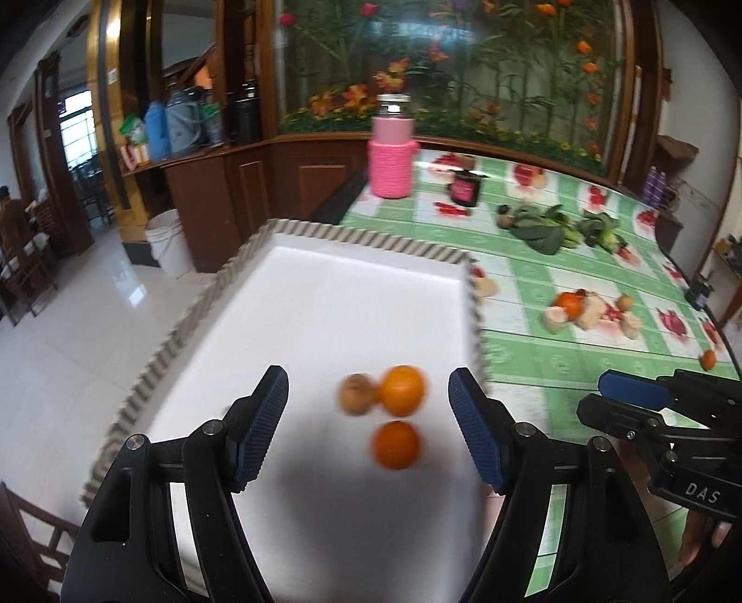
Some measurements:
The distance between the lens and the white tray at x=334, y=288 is 28.1 centimeters.
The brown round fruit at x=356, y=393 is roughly 2.6 centimeters across.
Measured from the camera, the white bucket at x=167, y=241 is 139.5 centimeters away.
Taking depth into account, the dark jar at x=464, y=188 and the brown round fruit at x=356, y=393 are 42.3 centimeters apart.
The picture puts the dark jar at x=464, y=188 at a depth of 45.6 centimeters.
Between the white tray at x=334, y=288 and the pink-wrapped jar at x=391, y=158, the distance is 28.2 centimeters.
